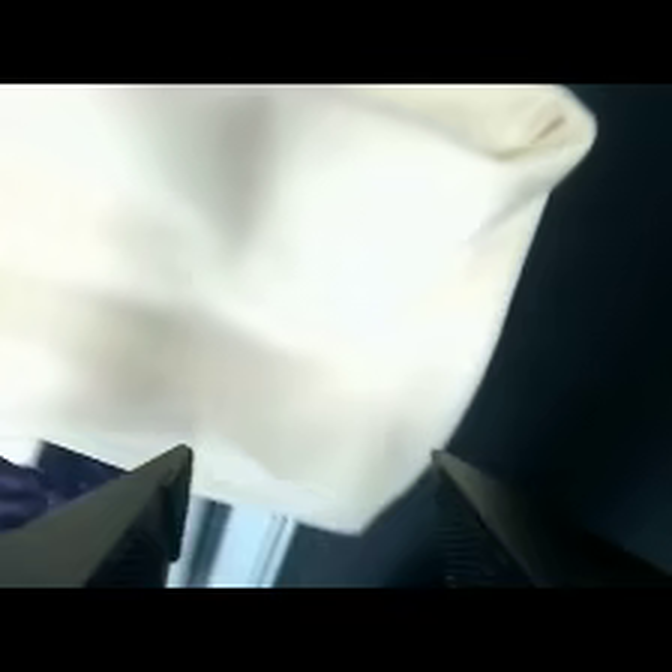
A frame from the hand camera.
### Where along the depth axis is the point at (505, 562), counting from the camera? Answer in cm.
Its depth is about 12.9 centimeters.

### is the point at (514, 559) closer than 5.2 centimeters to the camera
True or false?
false

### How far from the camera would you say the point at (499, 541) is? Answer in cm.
13.0 centimeters or so.

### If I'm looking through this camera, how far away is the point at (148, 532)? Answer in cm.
I'd say 12.3 centimeters.

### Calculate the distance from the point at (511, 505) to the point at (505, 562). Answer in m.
Around 0.012 meters.

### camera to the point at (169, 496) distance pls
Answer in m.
It's roughly 0.136 meters from the lens.

